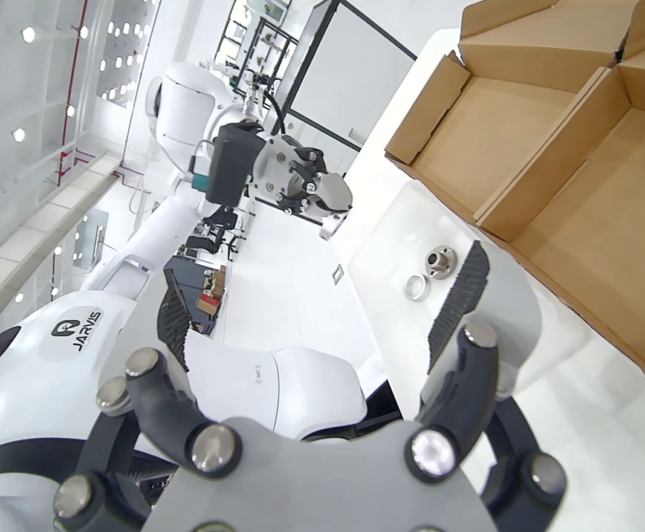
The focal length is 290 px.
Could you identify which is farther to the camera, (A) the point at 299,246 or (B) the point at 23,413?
(A) the point at 299,246

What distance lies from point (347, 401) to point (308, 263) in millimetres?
2219

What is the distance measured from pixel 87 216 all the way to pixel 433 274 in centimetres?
688.0

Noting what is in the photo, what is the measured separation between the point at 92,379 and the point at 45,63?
6133 mm

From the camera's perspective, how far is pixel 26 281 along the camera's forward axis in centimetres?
431.6

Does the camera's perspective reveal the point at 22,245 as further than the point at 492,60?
Yes

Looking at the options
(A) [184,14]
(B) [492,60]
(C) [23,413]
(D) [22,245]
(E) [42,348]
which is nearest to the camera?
(C) [23,413]

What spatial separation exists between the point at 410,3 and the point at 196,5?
14.822 feet

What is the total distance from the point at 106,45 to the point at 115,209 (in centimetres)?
297.8

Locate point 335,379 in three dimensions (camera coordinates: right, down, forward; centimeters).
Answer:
(1.8, 23.0, 59.0)

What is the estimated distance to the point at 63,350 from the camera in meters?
0.380

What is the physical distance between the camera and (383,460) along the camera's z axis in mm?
56

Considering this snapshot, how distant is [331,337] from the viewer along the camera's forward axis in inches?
79.55

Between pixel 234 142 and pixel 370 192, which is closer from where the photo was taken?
pixel 234 142

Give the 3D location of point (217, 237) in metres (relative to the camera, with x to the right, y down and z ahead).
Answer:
(-1.634, -0.425, 4.367)

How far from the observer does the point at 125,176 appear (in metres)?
5.617

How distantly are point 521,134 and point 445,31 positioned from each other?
1.448ft

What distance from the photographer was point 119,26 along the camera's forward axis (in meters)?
4.684

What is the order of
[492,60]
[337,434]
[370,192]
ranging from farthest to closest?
1. [370,192]
2. [337,434]
3. [492,60]

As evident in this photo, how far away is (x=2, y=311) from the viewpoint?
3.970 m

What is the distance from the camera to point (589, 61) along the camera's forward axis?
0.958 feet

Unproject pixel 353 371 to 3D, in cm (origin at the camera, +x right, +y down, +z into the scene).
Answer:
(6.2, 23.8, 65.8)

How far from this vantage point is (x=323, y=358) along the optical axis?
624 millimetres
